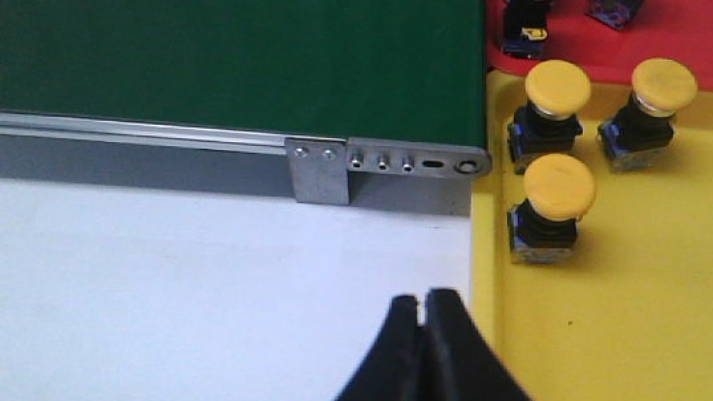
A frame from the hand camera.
- In relation to the yellow tray near (683, 347), is the yellow button near (559, 181) right or left in the image?
Options: left | right
- left
- Hey, can you tell me if the yellow button near (559, 181) is narrower than 2 cm?
Options: No | Yes
- No
- Image-space vertical direction needed to move the yellow tray near (683, 347) onto the yellow button near (559, 181): up or down?
Options: up | down
- up
